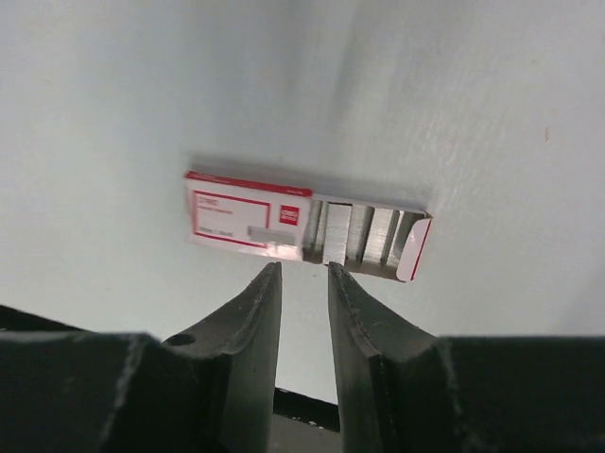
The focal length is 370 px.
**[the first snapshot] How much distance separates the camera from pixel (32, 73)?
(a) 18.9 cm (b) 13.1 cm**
a

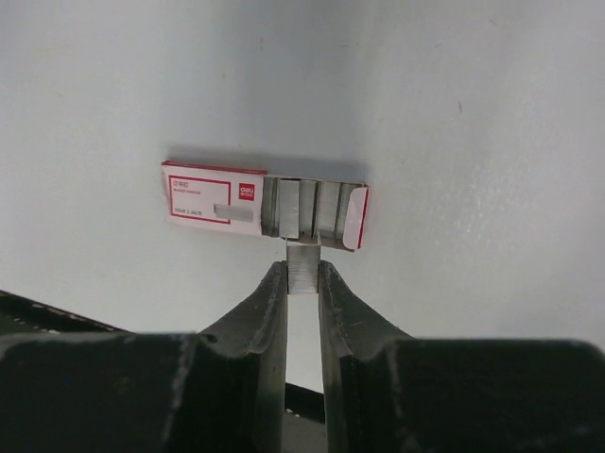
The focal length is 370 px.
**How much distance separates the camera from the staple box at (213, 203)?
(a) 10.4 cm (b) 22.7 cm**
b

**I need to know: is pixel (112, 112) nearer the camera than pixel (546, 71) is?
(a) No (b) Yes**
a

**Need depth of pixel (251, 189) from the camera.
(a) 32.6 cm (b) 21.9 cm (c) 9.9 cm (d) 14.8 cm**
b

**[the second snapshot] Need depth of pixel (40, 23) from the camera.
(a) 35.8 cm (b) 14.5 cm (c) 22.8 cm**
c

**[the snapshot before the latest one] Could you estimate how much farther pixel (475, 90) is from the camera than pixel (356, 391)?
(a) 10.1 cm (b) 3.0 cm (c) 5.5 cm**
a

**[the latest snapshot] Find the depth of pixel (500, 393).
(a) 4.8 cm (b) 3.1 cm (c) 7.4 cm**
b

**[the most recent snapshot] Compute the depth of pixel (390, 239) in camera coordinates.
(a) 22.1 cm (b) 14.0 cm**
a

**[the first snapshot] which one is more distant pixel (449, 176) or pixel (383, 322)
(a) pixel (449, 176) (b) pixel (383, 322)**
a

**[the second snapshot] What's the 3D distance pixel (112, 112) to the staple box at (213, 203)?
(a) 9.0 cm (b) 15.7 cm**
a

